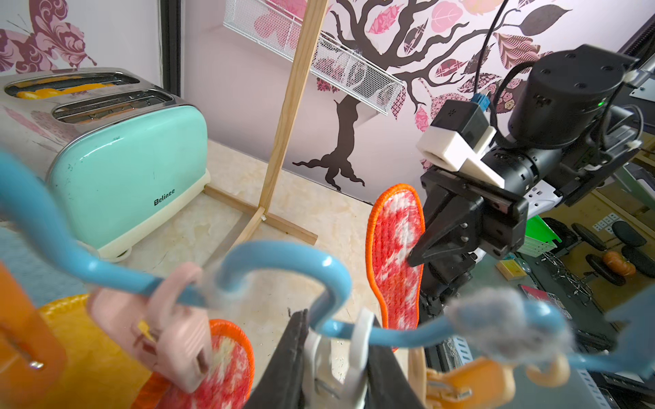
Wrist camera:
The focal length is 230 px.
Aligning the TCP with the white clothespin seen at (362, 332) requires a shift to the right.
